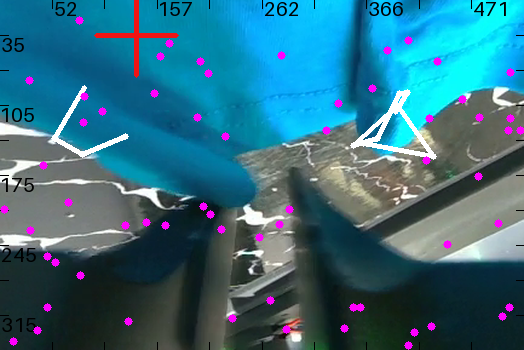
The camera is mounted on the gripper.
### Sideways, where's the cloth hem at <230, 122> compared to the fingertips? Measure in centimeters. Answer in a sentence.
Centering the tool tip on the cloth hem at <230, 122> calls for a sideways translation of 0.7 cm to the left.

